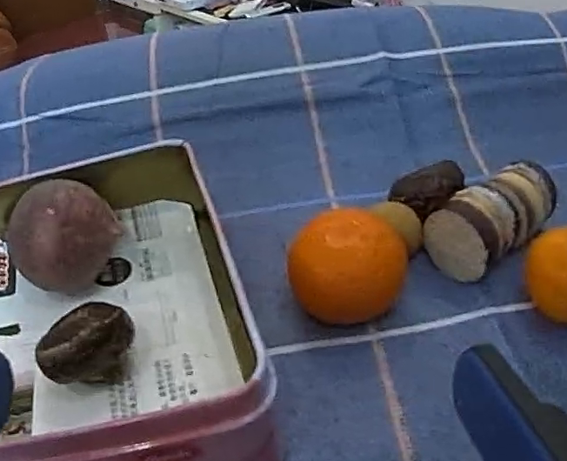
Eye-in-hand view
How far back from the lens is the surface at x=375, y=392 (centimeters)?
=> Around 18.0 centimeters.
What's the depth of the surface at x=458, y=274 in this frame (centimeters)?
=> Around 21.7 centimeters.
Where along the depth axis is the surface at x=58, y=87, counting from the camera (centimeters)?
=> Around 31.0 centimeters.
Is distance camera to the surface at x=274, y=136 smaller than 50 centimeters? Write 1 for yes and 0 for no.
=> 1
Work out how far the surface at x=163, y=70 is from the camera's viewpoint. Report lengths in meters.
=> Around 0.310 meters.
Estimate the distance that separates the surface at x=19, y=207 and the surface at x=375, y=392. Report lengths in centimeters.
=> Around 16.2 centimeters.
